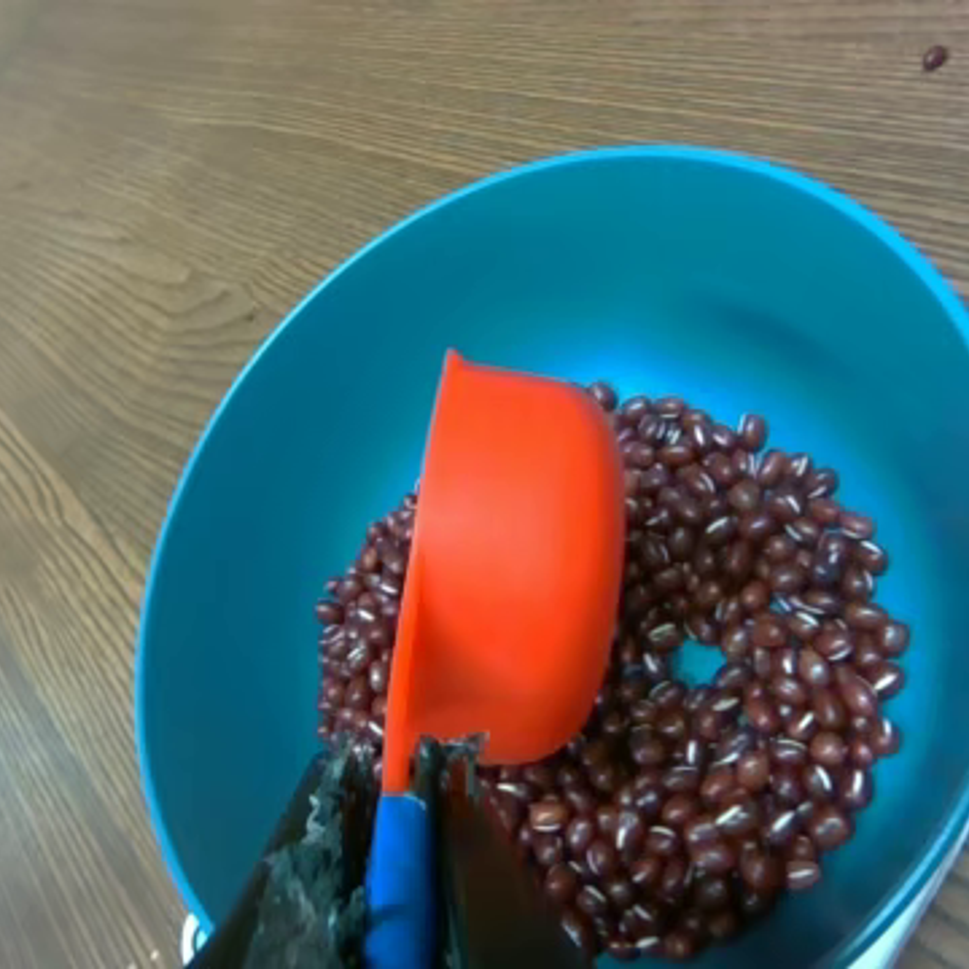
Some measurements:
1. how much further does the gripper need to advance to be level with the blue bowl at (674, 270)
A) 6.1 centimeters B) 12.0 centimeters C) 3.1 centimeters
B
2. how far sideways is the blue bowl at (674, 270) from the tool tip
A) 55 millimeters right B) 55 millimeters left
A
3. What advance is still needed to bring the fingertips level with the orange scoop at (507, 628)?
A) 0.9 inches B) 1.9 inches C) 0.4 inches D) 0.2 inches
A
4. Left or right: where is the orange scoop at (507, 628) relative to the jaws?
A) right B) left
A
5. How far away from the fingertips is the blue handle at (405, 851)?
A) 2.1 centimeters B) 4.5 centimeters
A
